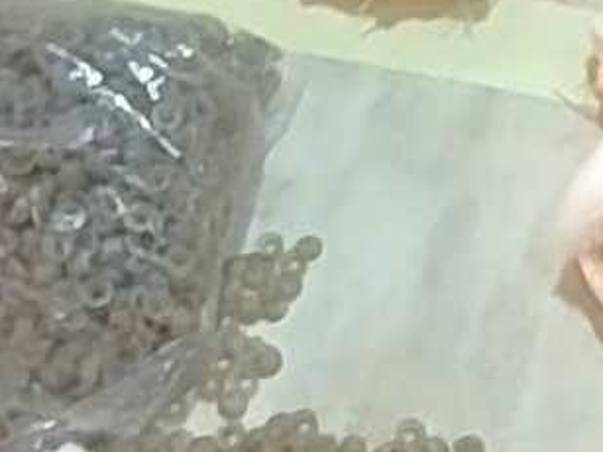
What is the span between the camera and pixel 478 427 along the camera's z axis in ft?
1.188

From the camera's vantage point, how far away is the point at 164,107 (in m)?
0.388

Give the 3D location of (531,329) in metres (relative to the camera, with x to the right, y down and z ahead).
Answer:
(0.069, 0.031, 0.375)

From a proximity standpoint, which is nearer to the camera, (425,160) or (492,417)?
(492,417)

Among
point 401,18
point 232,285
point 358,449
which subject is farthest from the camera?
point 401,18

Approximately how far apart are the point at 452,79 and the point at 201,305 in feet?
0.402

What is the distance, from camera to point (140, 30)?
404 millimetres

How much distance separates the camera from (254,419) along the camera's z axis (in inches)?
14.67

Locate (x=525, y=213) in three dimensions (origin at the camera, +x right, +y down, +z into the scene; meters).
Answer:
(0.071, -0.004, 0.394)

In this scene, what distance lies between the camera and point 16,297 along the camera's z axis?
37.6cm

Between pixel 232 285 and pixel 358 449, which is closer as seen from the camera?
pixel 358 449

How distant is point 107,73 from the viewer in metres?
0.391

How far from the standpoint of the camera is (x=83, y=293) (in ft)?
1.230

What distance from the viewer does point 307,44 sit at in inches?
17.55

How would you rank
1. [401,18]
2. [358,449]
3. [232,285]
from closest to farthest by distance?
[358,449] < [232,285] < [401,18]

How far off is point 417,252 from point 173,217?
76 millimetres

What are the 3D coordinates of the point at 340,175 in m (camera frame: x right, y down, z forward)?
(0.013, -0.017, 0.413)

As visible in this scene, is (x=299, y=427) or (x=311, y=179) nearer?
(x=299, y=427)

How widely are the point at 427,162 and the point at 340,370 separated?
0.255 feet

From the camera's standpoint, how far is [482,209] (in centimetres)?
39.7

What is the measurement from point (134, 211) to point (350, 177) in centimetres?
7.4

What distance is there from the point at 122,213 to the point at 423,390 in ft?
0.339

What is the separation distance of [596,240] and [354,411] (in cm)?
8.7
